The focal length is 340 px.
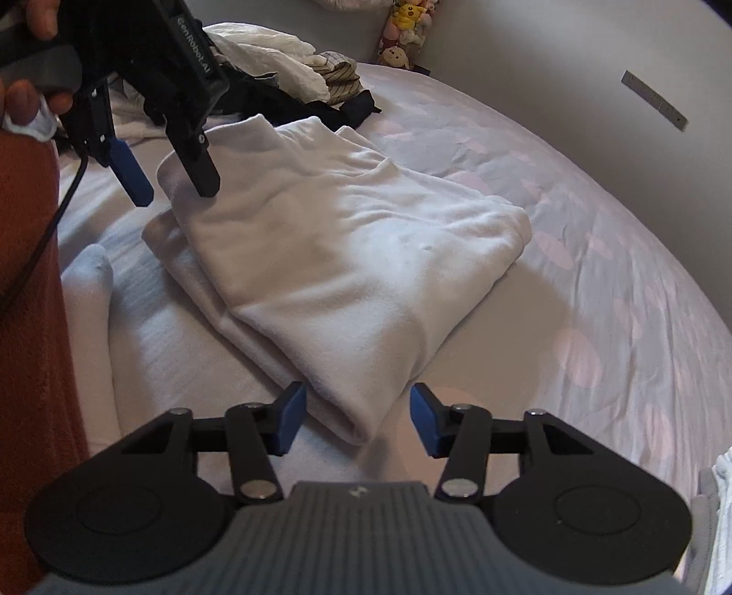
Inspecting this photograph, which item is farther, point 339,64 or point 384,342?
point 339,64

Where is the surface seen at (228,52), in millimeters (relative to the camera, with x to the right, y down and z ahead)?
(-191, -374, 369)

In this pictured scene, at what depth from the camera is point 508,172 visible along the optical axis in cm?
54.3

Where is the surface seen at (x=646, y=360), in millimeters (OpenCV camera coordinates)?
(379, 70, 329)

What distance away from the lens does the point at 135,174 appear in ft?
0.592

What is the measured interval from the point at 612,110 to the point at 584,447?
6.941ft

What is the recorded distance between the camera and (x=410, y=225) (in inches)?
9.91

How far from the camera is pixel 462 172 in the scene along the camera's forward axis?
1.522 ft

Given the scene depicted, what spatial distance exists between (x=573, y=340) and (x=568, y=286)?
0.094 m

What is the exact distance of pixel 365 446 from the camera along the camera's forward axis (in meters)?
0.180

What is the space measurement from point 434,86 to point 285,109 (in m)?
0.852

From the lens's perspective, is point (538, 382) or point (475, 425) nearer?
point (475, 425)

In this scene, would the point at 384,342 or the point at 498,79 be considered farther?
the point at 498,79

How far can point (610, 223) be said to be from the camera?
0.646 m

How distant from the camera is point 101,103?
0.140 m

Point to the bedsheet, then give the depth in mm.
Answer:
(594, 256), 459 mm

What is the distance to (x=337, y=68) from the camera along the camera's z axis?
53.1 centimetres

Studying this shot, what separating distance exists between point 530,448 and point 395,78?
3.473 ft
